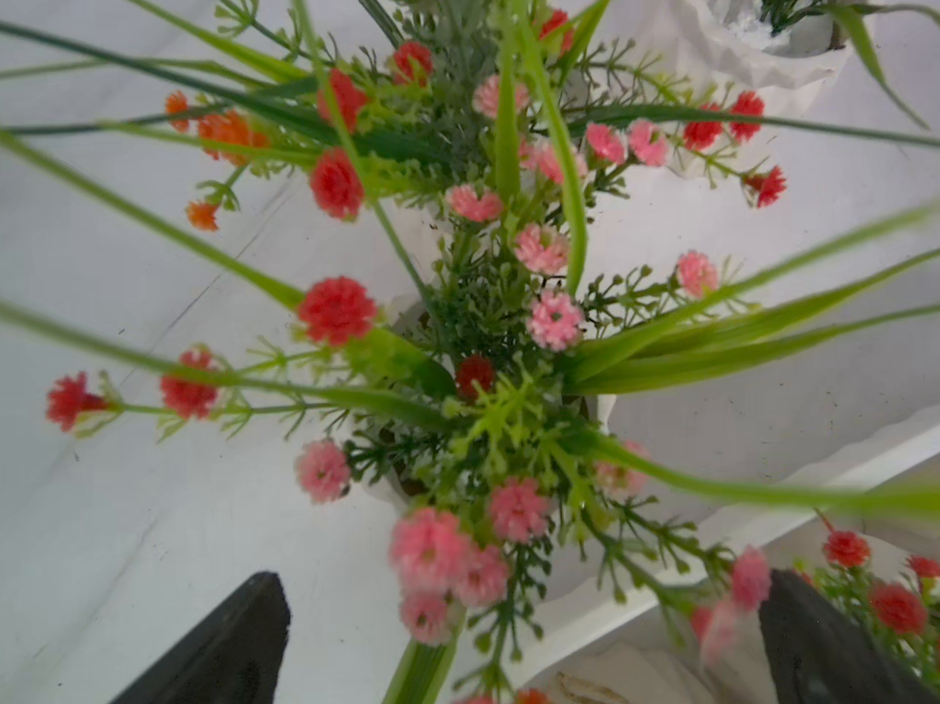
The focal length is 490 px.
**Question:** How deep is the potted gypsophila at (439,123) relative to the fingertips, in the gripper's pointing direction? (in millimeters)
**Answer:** 40

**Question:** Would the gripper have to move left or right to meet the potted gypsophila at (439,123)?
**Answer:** left

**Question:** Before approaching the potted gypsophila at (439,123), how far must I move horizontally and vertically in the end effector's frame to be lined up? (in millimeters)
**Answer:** 14 to the left / 76 up

